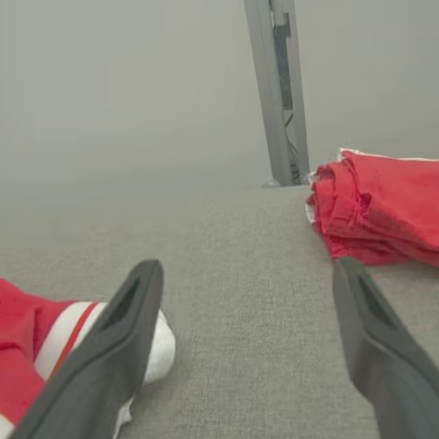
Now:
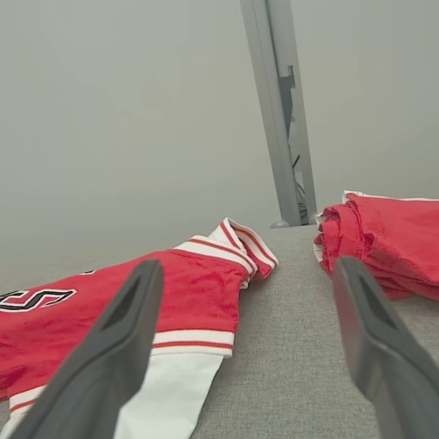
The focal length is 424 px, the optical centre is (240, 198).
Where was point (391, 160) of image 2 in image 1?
[386, 119]
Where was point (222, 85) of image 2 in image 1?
[211, 35]
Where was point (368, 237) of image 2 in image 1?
[365, 197]
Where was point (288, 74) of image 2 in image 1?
[283, 23]
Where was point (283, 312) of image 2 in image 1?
[271, 275]
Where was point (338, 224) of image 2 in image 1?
[333, 183]
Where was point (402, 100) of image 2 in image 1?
[401, 57]
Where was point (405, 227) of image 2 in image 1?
[404, 188]
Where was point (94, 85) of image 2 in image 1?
[75, 31]
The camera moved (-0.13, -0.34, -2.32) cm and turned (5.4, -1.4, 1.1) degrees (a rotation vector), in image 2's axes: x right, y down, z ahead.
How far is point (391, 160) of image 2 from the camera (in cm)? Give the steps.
Same point in image 1: (386, 119)
Lens distortion: small
Without the rotation = (386, 119) rotated by (-5.4, 1.4, -1.1) degrees = (394, 156)
Shift in y = 156 - 160 = -4 px, too small to triangulate
Estimated depth ≈ 71.2 cm
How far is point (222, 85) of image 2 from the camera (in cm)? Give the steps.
Same point in image 1: (211, 35)
Lens distortion: small
Without the rotation = (211, 35) rotated by (-5.4, 1.4, -1.1) degrees = (219, 80)
Shift in y = 80 - 85 = -5 px, too small to triangulate
Estimated depth ≈ 69.7 cm
